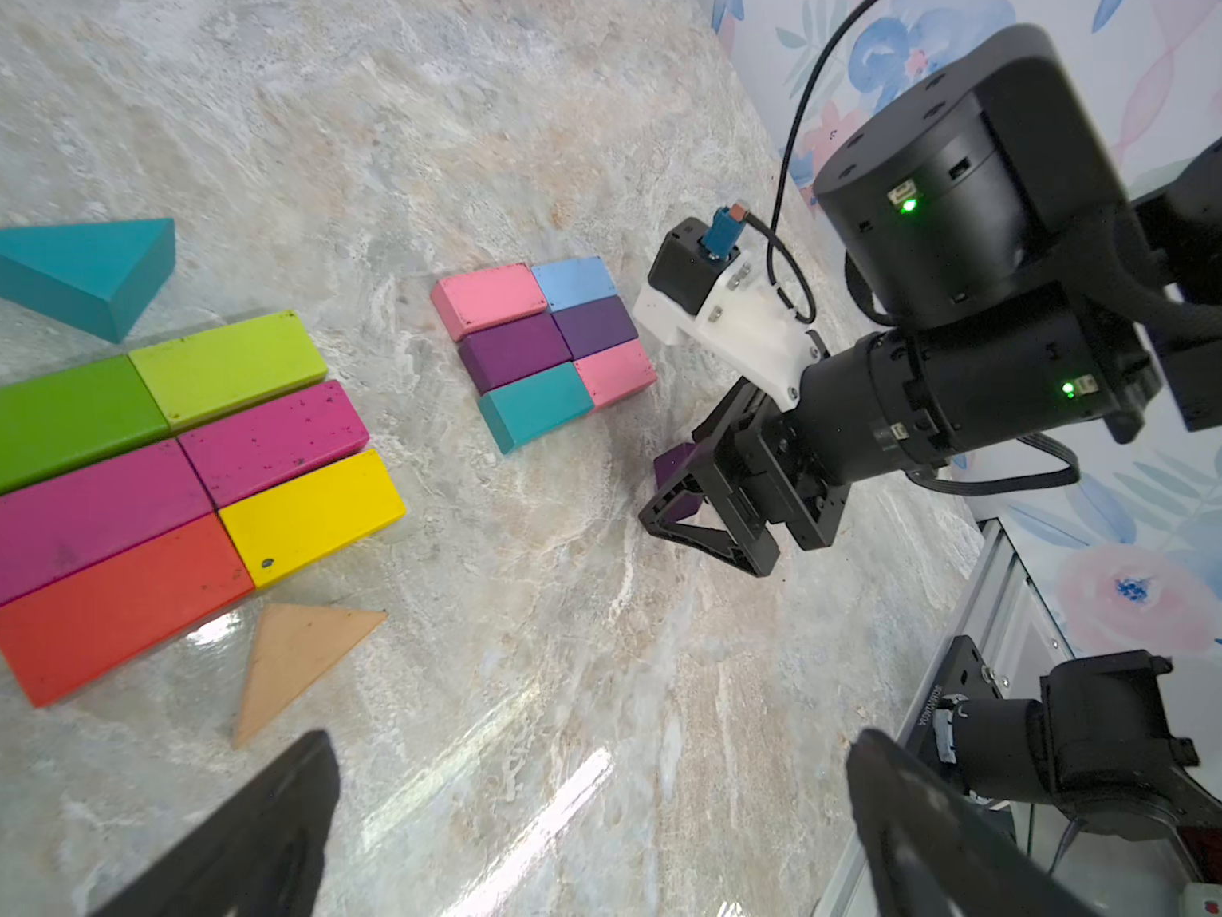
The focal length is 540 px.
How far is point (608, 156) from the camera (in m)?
0.42
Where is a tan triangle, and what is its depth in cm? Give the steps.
Position in the image: (293, 656)
Edge pixels: (257, 621), (313, 684)
Apparent size = √((313 − 257)² + (684 − 621)²) = 84 px
True size ≈ 2.7 cm
Depth = focal length × true size ÷ apparent size = 540 × 2.7 ÷ 84 = 17.4 cm
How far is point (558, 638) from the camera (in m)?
0.27
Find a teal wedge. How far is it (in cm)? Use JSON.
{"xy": [74, 271], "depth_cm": 17.9}
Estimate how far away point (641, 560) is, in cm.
31.0
